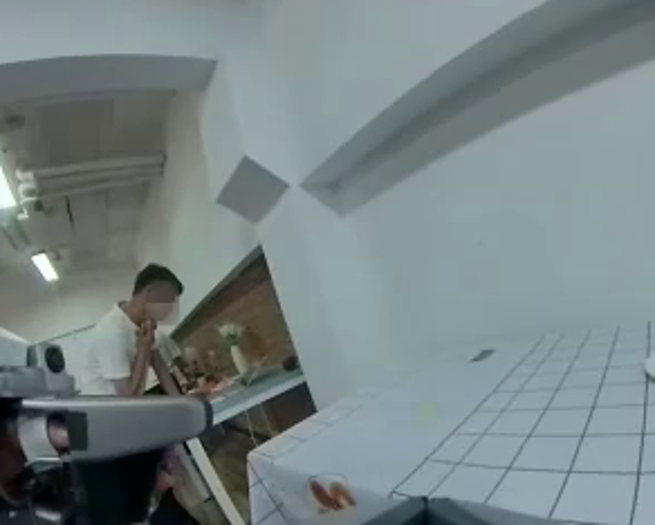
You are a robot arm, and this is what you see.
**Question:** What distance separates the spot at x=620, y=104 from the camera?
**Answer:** 55.9 centimetres

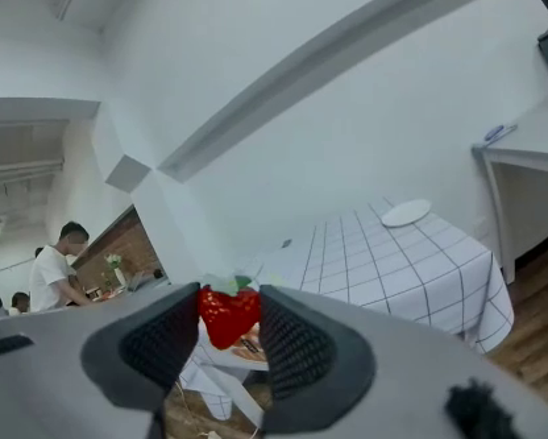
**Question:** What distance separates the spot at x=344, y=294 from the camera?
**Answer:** 40.7 centimetres

